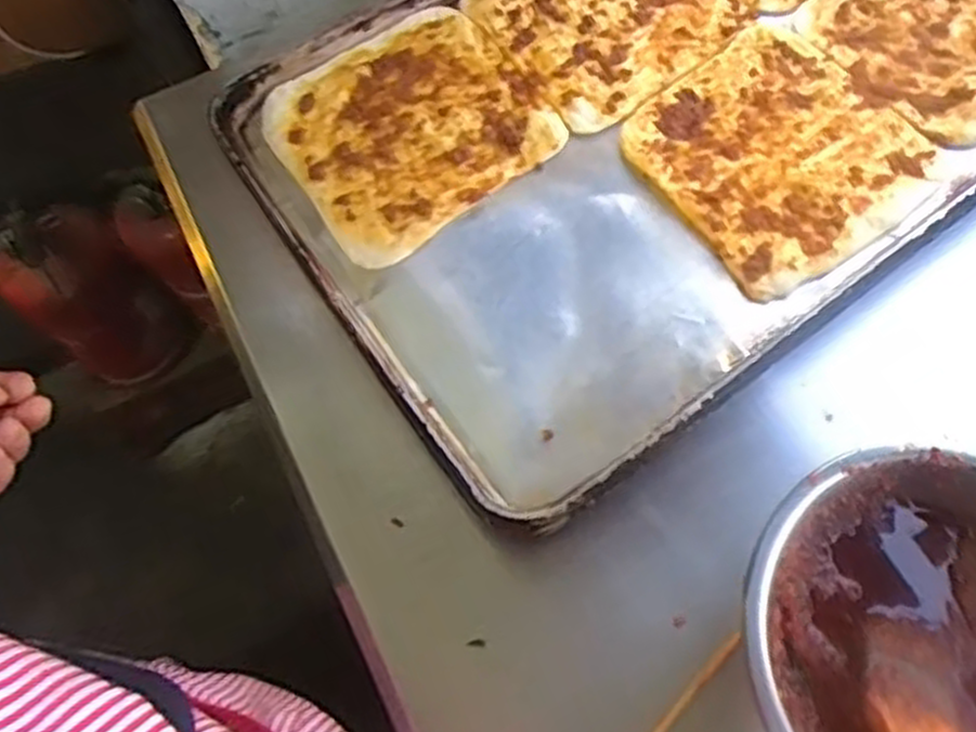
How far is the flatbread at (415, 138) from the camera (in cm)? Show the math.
Endpoints: (307, 198), (509, 60)
True span ~ 18.0 cm
Apparent span = sqrt((509 - 307)**2 + (198 - 60)**2) = 245 px
Focal length ~ 860 px
Depth = focal length * true span / apparent span = 860 * 18.0 / 245 = 63.2 cm
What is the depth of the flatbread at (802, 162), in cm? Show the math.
Endpoints: (701, 65), (866, 247)
True span ~ 17.7 cm
Apparent span = sqrt((866 - 701)**2 + (247 - 65)**2) = 246 px
Depth = focal length * true span / apparent span = 860 * 17.7 / 246 = 61.9 cm
